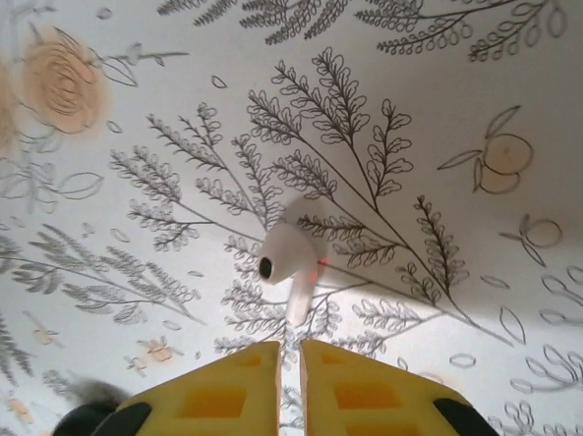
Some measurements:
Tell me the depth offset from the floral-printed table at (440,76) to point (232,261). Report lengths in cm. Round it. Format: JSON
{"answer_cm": 4}
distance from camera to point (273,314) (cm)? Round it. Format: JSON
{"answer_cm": 12}
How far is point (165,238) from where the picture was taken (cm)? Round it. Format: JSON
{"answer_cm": 12}
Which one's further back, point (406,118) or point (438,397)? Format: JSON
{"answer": "point (406,118)"}
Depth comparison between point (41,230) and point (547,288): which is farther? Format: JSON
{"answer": "point (41,230)"}
